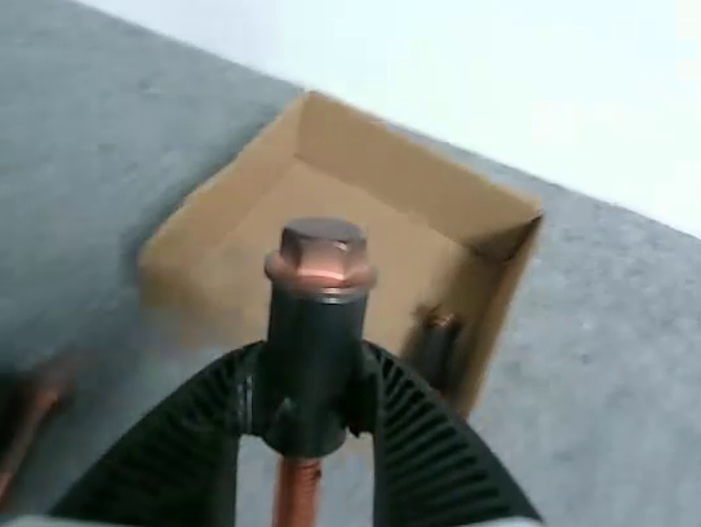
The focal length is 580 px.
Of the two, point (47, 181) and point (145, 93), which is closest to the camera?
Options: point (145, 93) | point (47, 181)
point (47, 181)
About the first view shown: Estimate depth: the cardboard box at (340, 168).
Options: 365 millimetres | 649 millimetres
365 millimetres
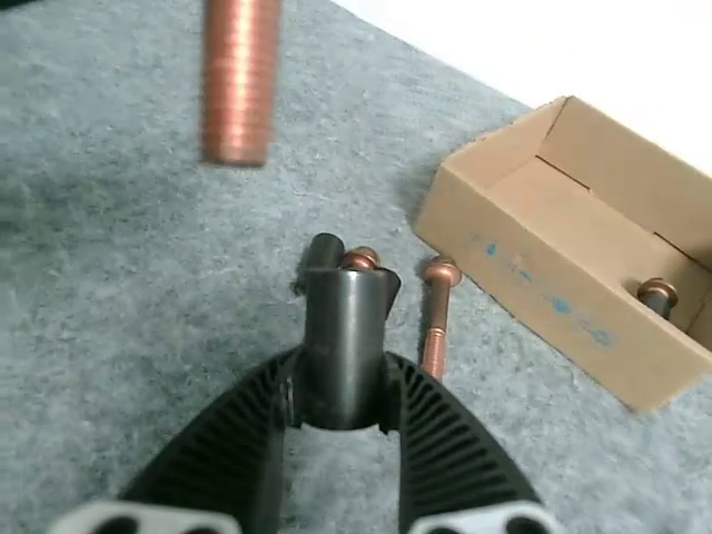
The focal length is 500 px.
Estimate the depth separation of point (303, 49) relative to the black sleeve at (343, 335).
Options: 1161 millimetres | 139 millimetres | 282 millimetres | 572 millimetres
282 millimetres
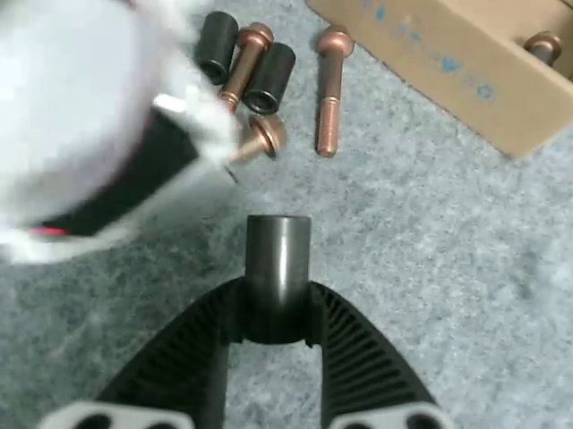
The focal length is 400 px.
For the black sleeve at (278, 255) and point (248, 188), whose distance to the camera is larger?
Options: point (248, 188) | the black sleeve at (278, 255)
point (248, 188)
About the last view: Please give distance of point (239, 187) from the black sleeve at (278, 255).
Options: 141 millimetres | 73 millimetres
73 millimetres
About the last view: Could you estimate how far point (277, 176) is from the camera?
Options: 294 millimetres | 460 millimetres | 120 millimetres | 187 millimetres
187 millimetres
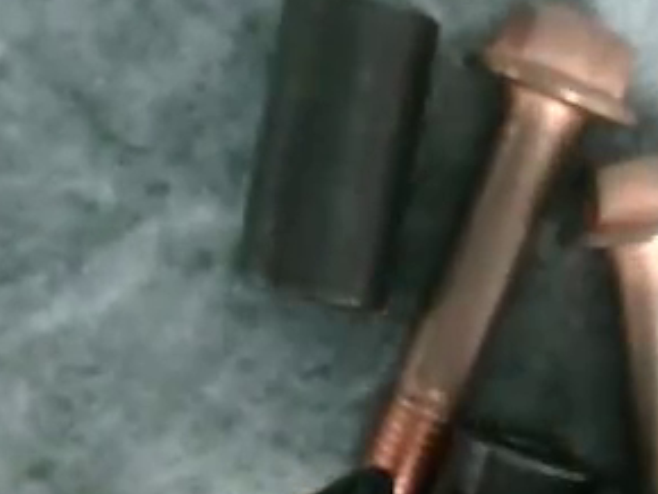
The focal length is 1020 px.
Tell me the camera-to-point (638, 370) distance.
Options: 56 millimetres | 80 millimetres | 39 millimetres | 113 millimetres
113 millimetres
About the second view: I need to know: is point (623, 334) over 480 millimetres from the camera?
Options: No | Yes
No
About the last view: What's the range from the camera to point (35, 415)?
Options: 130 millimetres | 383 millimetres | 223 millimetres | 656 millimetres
130 millimetres
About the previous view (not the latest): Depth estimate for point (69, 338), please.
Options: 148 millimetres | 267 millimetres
148 millimetres
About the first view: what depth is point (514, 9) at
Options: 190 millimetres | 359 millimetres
359 millimetres
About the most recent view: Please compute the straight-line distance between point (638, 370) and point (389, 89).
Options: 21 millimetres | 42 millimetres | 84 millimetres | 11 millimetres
42 millimetres
